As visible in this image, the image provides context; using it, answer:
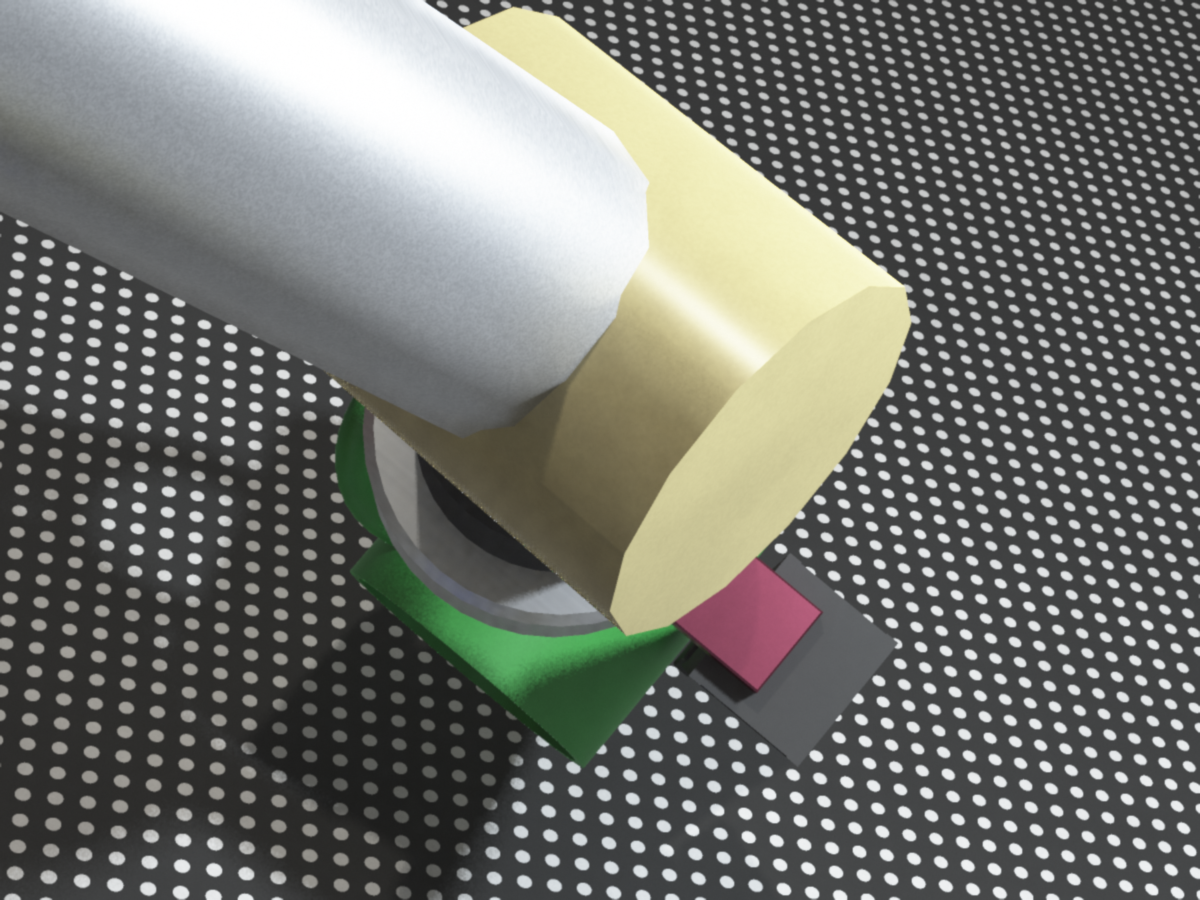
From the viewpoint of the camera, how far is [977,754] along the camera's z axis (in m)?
0.808

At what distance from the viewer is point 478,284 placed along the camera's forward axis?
36.4 cm

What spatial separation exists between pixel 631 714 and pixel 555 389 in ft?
1.314

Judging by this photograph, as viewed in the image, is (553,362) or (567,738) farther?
(567,738)

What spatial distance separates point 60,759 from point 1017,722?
0.291 meters

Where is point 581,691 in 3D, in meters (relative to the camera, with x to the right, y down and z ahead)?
(-0.005, 0.059, 0.669)

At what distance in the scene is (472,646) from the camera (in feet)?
2.163

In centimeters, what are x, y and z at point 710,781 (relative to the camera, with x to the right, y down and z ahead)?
(3.1, 9.4, 76.8)

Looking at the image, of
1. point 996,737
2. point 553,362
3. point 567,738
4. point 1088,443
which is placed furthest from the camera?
point 1088,443

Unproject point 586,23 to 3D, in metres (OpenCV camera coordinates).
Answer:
(-0.005, -0.161, 1.024)

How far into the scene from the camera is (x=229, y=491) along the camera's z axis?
793 millimetres

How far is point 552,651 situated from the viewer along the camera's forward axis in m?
0.663

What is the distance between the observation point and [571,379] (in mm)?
385

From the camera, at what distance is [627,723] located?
0.775 metres

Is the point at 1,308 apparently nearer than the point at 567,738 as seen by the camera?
No

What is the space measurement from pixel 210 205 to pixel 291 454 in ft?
1.590

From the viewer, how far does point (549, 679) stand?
0.664m

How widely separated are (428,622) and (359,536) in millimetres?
138

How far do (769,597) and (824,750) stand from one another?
21.8 centimetres

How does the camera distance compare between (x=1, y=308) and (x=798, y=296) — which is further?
(x=1, y=308)

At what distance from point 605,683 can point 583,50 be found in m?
0.281

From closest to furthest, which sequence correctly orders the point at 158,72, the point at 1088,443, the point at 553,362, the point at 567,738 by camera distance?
the point at 158,72, the point at 553,362, the point at 567,738, the point at 1088,443

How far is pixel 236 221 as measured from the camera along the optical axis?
0.334m
